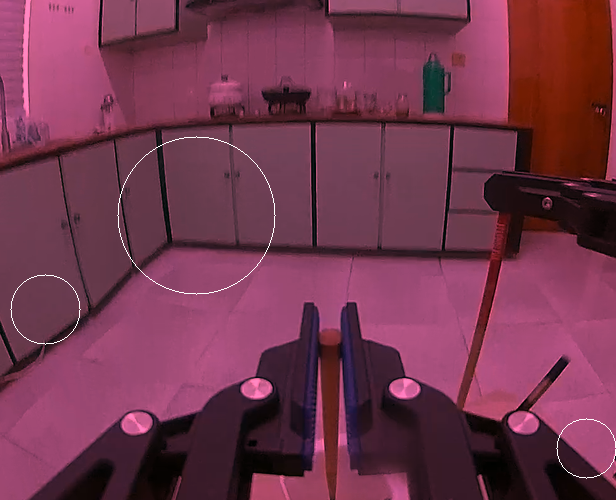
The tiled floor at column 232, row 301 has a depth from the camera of 1.74 m.
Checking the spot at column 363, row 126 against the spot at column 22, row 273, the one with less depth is the spot at column 22, row 273.
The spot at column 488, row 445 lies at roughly 0.07 m from the camera.
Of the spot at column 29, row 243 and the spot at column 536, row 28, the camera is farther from the spot at column 536, row 28.
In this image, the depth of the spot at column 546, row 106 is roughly 2.12 m.
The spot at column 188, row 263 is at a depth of 2.14 m.
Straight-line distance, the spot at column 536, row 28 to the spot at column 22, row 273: 3.15 m.
